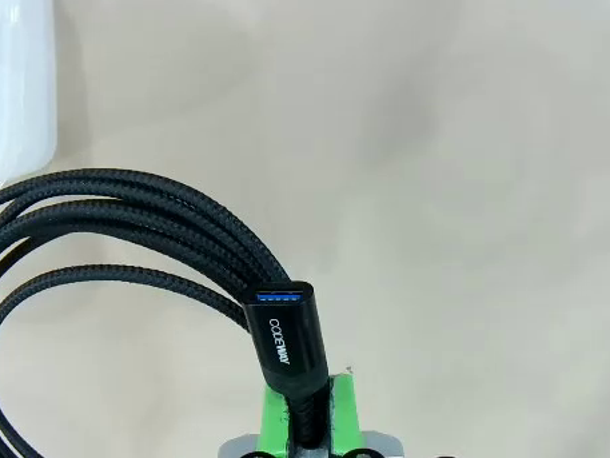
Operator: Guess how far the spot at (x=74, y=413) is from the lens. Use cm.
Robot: approximately 32.1 cm
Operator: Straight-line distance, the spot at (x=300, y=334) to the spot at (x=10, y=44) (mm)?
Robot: approximately 203 mm
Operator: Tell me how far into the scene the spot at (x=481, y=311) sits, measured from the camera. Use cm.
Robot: approximately 33.5 cm
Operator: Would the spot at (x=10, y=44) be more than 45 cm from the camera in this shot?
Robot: no
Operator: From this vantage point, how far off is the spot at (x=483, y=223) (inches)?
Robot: approximately 13.0 in
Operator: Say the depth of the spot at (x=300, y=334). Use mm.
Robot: approximately 118 mm
